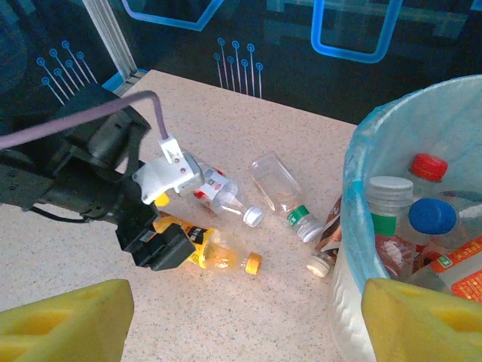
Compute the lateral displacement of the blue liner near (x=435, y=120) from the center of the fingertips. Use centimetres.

Right by 17.3 cm

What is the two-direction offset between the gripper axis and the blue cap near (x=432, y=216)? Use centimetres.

Right by 15.5 cm and down by 5.9 cm

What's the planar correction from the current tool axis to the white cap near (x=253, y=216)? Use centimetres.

Right by 1.5 cm and down by 18.5 cm

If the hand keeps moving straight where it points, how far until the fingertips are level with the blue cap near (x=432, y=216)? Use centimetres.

Approx. 13.7 cm

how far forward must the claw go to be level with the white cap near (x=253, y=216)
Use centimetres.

Approx. 33.5 cm

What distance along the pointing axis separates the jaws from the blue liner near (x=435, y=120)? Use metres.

Approx. 0.195 m

